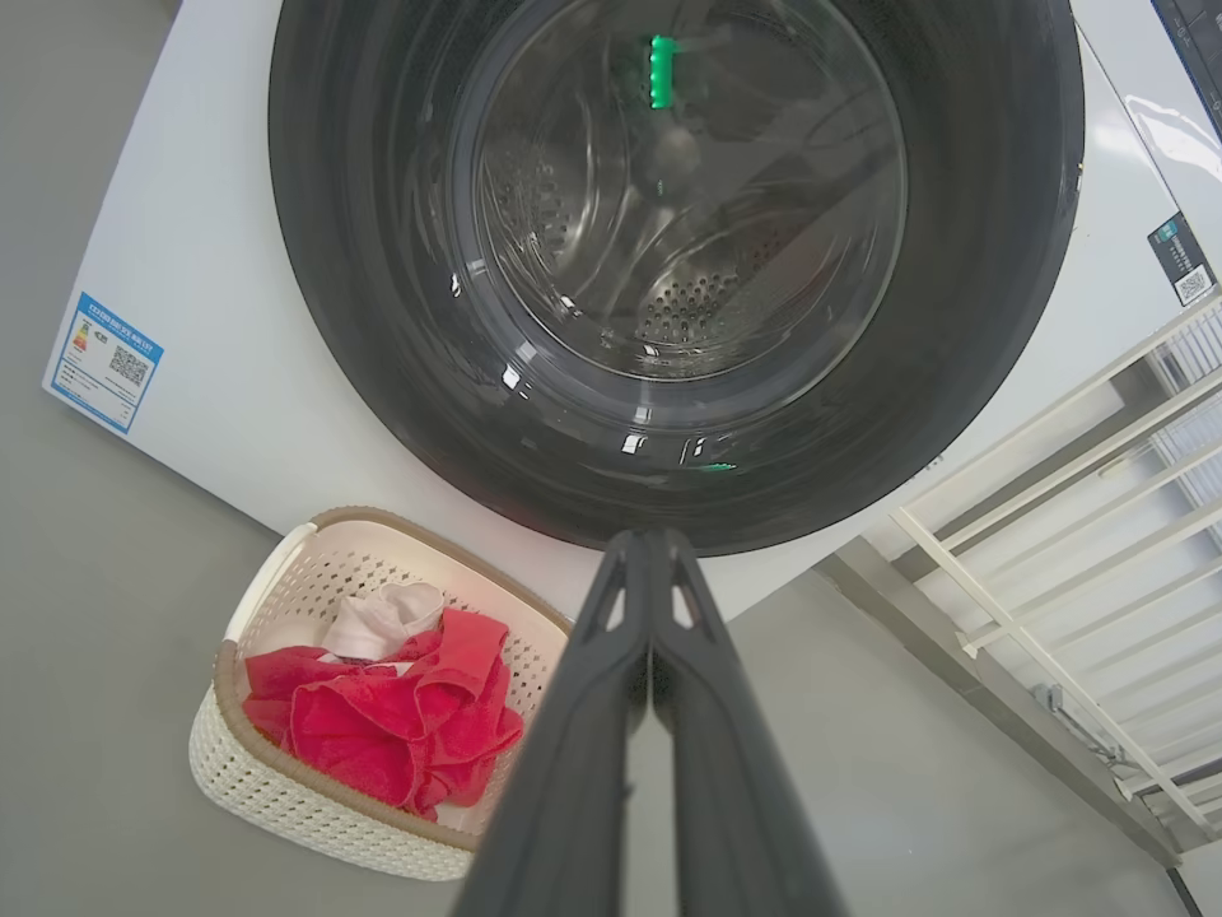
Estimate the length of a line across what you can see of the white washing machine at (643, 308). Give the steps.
Physical size: about 83.3 cm
Opposite edges: (65, 308), (1180, 308)
Size in pixels = 1180 - 65 = 1115 px
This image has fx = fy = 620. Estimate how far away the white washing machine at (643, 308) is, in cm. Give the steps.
Distance from the camera = focal length * physical size / size in pixels = 620 * 83.3 / 1115 = 46.3 cm
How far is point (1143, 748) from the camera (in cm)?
209.0
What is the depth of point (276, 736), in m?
0.415
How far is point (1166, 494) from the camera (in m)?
1.612
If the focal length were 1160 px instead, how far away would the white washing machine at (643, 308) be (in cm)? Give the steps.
Distance from the camera = focal length * physical size / size in pixels = 1160 * 83.3 / 1115 = 86.7 cm
